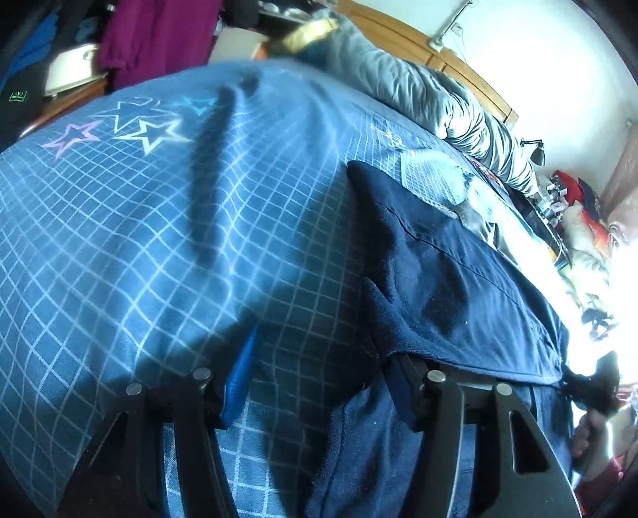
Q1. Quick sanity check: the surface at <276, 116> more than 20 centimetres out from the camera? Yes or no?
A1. yes

